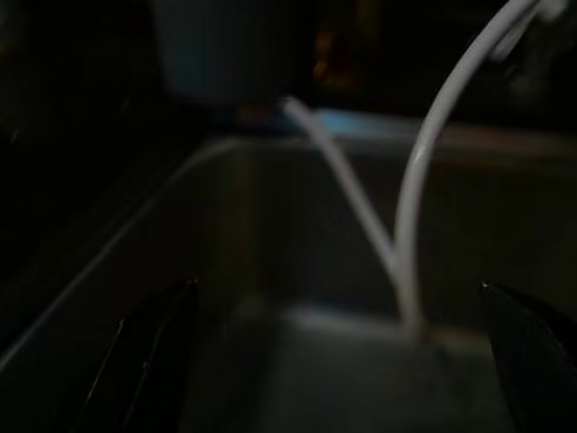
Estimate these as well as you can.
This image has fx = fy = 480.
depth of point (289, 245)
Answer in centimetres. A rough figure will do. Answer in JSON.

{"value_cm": 41}

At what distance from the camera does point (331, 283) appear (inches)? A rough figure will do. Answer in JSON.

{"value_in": 17}

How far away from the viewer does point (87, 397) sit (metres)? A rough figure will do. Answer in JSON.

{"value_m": 0.07}

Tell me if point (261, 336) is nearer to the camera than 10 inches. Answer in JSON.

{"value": false}

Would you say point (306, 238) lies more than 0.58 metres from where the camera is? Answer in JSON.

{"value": false}

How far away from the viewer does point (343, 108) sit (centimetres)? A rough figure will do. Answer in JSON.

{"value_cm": 38}

